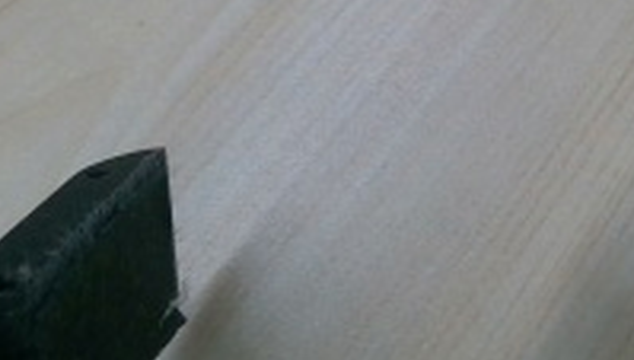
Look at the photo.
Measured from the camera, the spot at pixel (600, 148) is 11.9 cm away.
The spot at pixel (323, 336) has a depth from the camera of 11.1 cm.
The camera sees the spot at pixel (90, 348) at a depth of 7.5 cm.
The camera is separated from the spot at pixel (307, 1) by 13.7 cm.
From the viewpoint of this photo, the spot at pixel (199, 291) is 11.6 cm away.
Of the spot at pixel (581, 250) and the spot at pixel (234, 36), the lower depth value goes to the spot at pixel (581, 250).
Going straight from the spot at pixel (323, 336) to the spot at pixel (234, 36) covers 6.0 cm.
